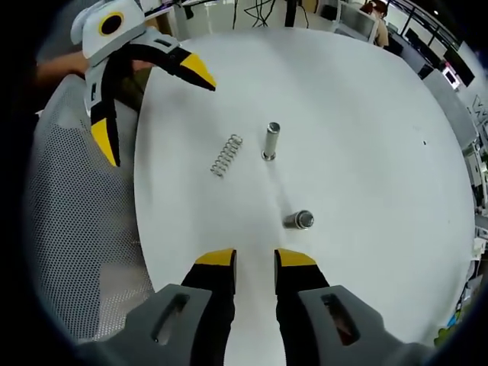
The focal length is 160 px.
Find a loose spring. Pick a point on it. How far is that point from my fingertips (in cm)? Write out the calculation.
Where the fingertips would meet: pixel (255, 254), depth ≈ 12.5 cm
Loose spring: pixel (226, 155), depth ≈ 19.1 cm
Forward = object depth - fingertip depth = 19.1 - 12.5 = 6.6 cm
Right of the fingertips ≈ -3.2 cm
Down from the fingertips ≈ -9.2 cm
Straight-line distance = √(forward² + right² + down²) = √(6.6² + (-3.2)² + (-9.2)²) = 11.8 cm
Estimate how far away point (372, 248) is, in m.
0.151
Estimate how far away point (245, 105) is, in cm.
21.5
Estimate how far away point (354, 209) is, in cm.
16.9
